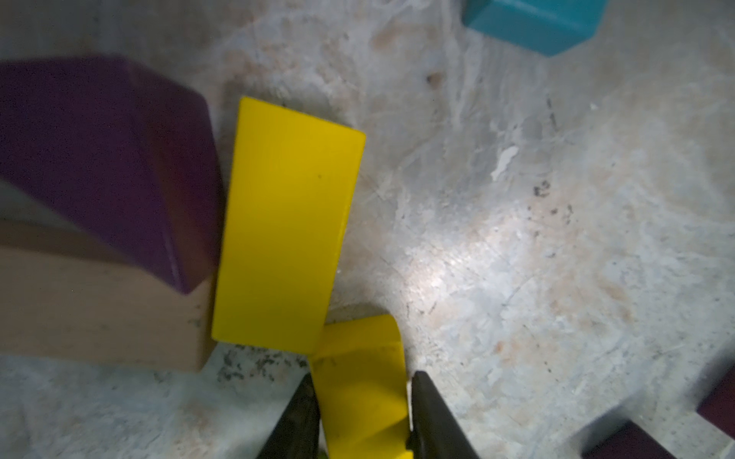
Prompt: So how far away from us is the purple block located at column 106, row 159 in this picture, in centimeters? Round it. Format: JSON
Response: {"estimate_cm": 4}

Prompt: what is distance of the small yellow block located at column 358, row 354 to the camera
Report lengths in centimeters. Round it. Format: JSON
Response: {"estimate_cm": 8}

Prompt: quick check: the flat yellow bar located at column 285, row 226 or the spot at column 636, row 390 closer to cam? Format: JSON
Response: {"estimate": "flat yellow bar located at column 285, row 226"}

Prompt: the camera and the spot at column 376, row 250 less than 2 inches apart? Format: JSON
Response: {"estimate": false}

